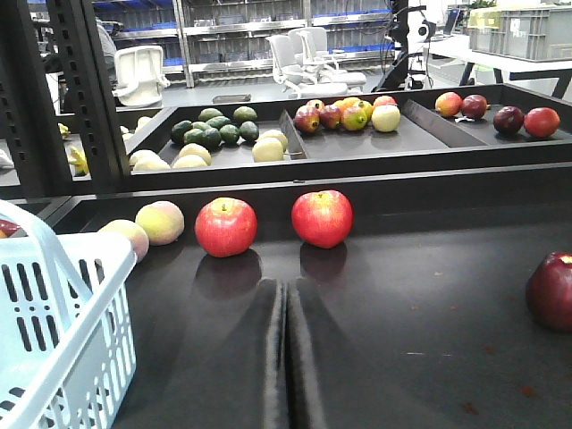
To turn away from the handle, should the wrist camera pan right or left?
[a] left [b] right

[b] right

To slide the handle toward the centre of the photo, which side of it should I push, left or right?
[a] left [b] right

[a] left

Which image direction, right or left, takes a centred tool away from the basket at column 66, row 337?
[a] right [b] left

[a] right

